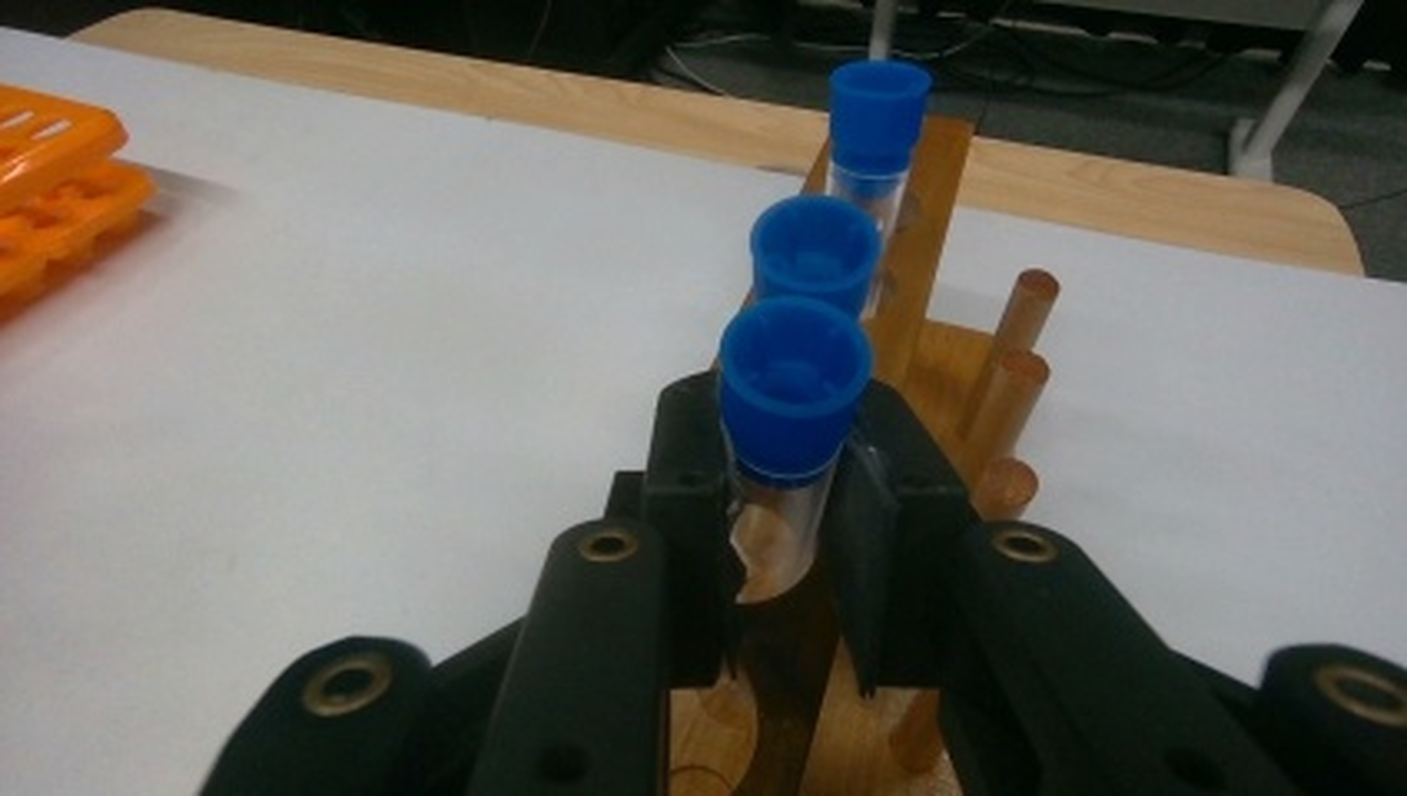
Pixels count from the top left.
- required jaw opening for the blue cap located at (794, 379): 0.5 inches.
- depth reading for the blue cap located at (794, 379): 2.7 inches.
